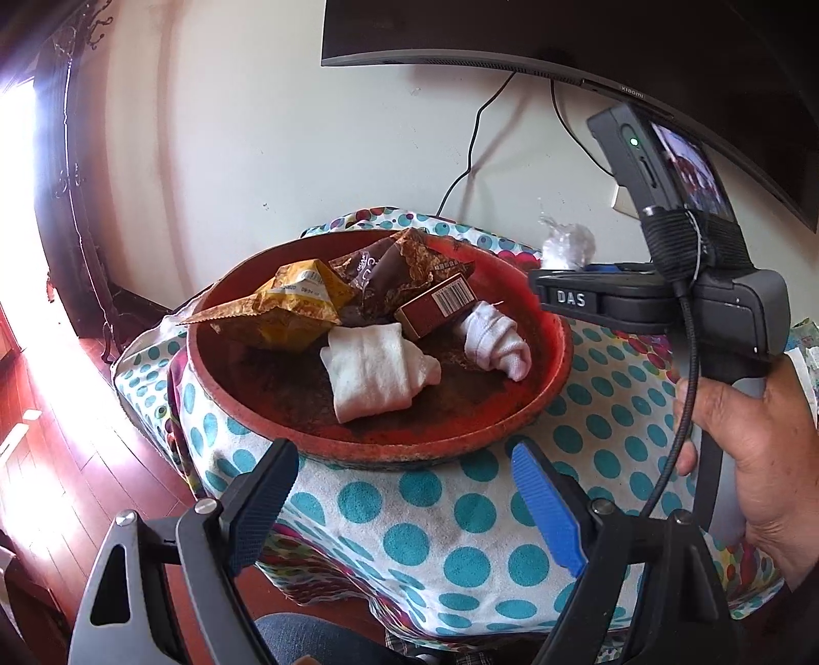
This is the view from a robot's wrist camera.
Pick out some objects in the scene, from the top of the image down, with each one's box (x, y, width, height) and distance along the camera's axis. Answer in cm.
polka dot tablecloth: [169, 208, 612, 442]; 13.6 cm
clear plastic wrap: [540, 215, 56, 56]; 19.3 cm
brown snack bag: [330, 228, 144, 92]; 26.8 cm
red round tray: [188, 230, 385, 238]; 20.9 cm
brown snack bag: [183, 259, 172, 93]; 19.1 cm
small brown box: [395, 274, 82, 67]; 24.7 cm
white folded cloth: [455, 301, 77, 81]; 22.2 cm
white folded cloth: [320, 323, 121, 100]; 18.8 cm

